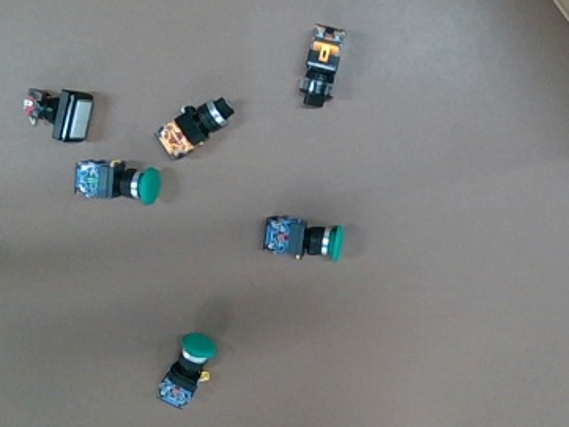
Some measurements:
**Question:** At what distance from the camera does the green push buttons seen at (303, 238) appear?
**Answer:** Roughly 62.1 centimetres.

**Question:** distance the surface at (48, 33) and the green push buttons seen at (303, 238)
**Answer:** Roughly 33.1 centimetres.

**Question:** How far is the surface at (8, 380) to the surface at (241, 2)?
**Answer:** Roughly 49.3 centimetres.

